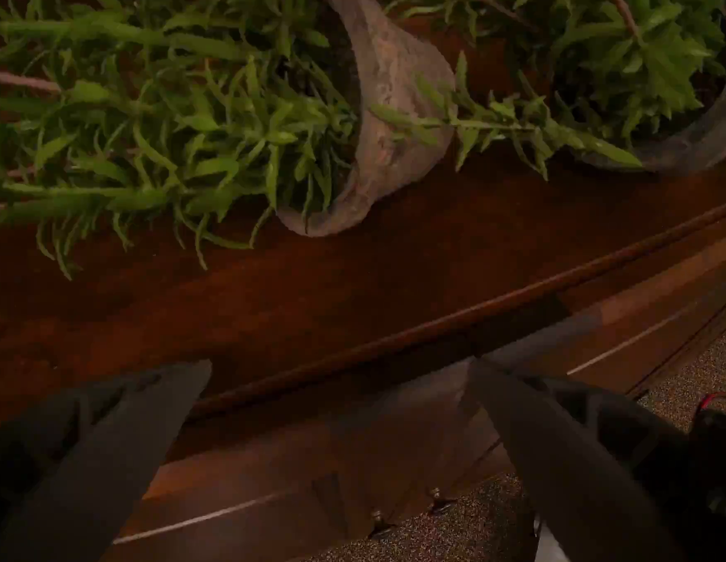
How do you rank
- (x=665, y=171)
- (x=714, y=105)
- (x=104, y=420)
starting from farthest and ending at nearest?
(x=665, y=171)
(x=714, y=105)
(x=104, y=420)

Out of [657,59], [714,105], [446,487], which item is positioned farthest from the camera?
[446,487]

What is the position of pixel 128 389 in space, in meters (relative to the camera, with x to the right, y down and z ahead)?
(-0.050, 0.024, 0.080)

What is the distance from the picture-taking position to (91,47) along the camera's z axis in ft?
0.27

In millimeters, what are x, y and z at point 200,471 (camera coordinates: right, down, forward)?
(-53, 64, 127)

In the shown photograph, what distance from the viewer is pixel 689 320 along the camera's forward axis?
286mm

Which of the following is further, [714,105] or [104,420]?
[714,105]

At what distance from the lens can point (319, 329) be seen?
0.15 metres

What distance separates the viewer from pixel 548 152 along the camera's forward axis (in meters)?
0.14

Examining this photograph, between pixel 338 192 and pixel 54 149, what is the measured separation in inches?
3.30

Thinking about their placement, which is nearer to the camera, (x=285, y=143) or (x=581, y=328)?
(x=285, y=143)

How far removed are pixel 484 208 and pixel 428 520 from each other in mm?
766

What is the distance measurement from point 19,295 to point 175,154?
0.403ft

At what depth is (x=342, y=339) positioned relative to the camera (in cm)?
14.4

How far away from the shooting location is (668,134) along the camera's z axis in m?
0.15

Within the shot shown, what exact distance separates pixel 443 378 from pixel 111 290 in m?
0.14

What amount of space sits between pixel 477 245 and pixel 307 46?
10.4 centimetres

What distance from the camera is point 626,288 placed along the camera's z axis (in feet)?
0.56

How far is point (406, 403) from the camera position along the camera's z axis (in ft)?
0.48

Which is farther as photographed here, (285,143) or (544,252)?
(544,252)

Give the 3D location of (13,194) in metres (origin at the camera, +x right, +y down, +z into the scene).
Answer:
(-0.083, -0.020, 0.081)

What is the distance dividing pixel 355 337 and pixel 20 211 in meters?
0.11

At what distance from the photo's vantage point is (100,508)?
6.5 centimetres
